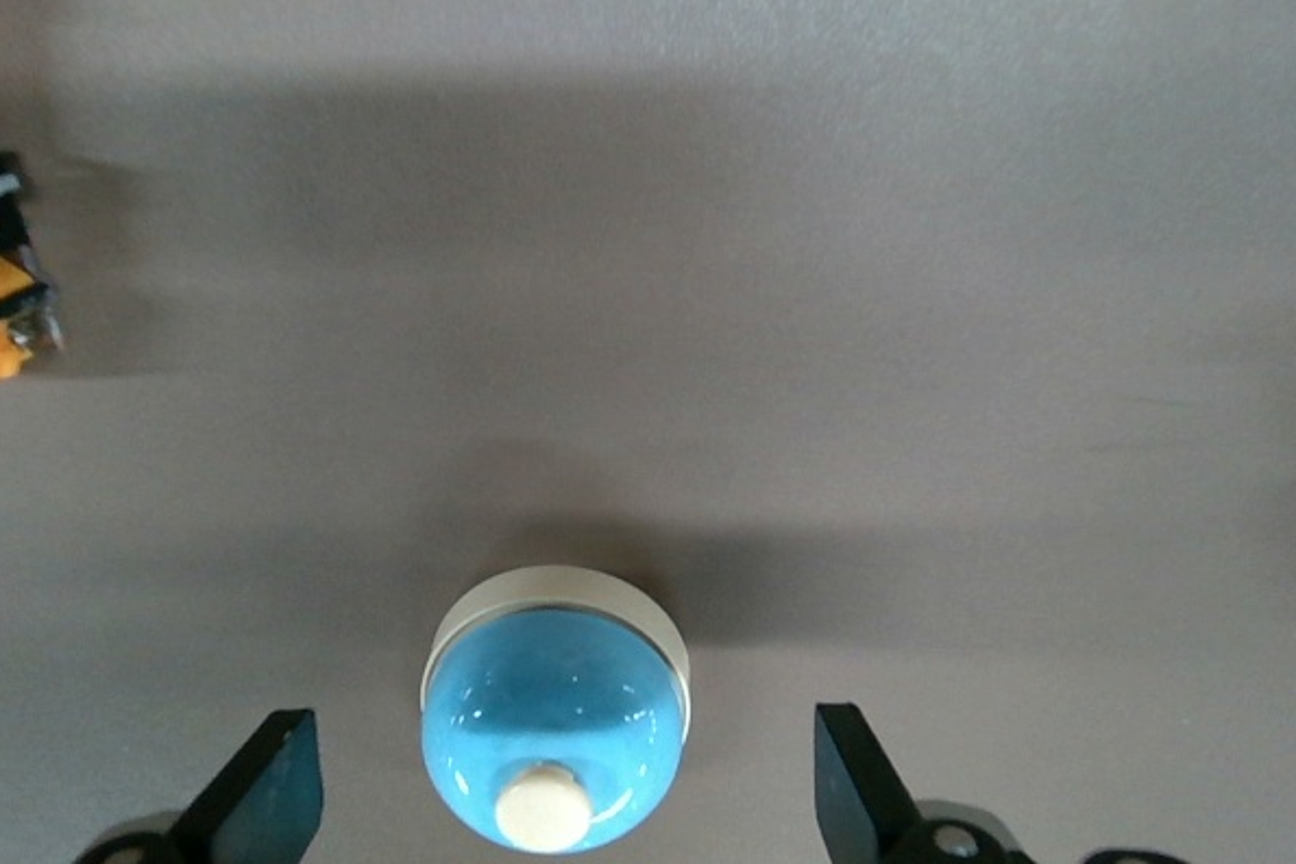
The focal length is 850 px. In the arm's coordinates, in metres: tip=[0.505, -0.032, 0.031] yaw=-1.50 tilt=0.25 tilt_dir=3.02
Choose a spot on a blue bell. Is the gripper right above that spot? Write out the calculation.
Blue bell: at (556, 727)
Spot straight below the gripper: (568, 699)
Offset right in the image ≈ -0.002 m
Offset up in the image ≈ -0.006 m
Image right, in the arm's axes = (cos(yaw), sin(yaw)) = (cos(-1.50), sin(-1.50)) = (0.071, -0.997)
Image up, in the arm's axes = (-sin(yaw), cos(yaw)) = (0.997, 0.071)
Move = offset right × image right + offset up × image up = -0.002 × (0.071, -0.997) + (-0.006) × (0.997, 0.071) = (-0.006, 0.002) m
Target = tip + move = (0.505, -0.032) + (-0.006, 0.002) = (0.499, -0.030) m
Distance to move = √((-0.006)² + 0.002²) = 0.006 m
Lined up (within 0.02 m)? 0.006 < 0.02, so yes
